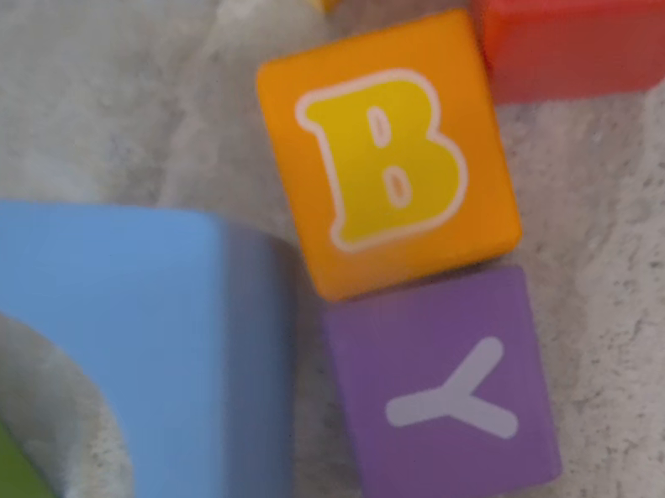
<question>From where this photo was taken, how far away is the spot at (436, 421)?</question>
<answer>7.7 cm.</answer>
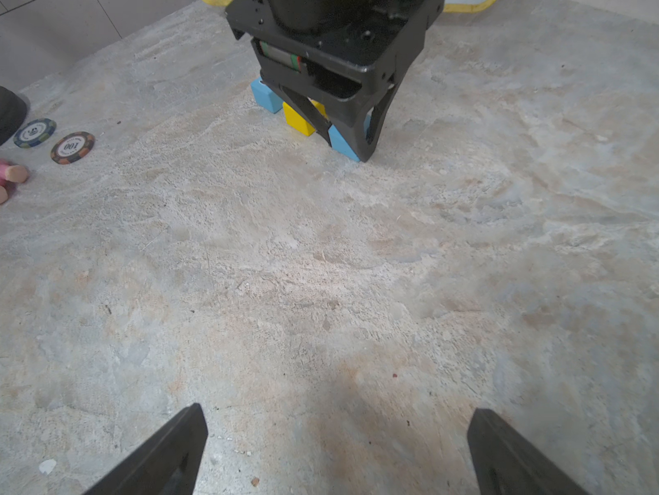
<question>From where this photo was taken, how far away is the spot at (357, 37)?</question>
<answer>13.8 cm.</answer>
